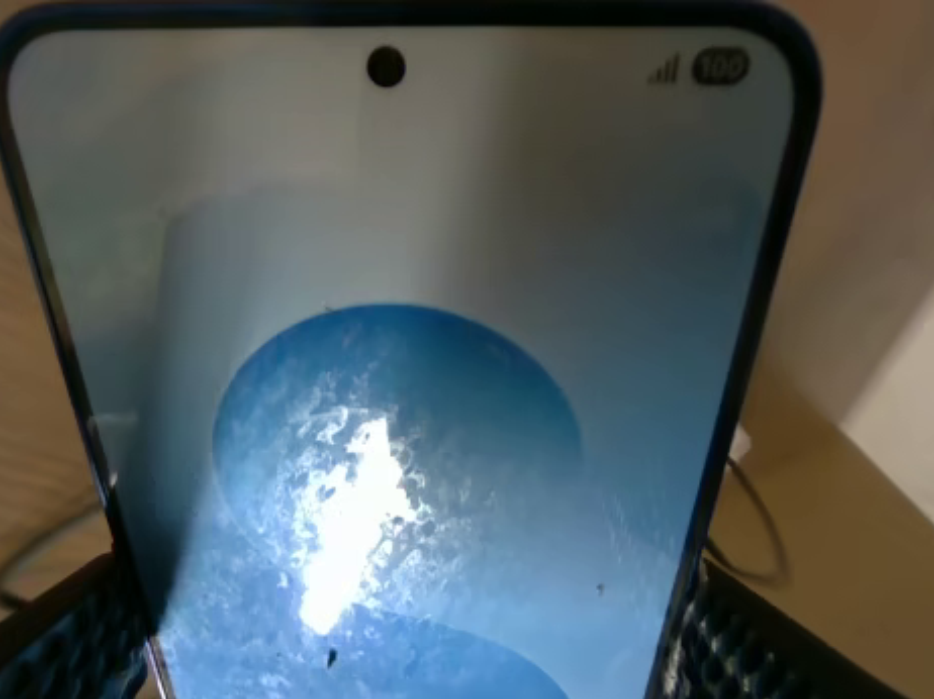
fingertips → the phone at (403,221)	5.6 centimeters.
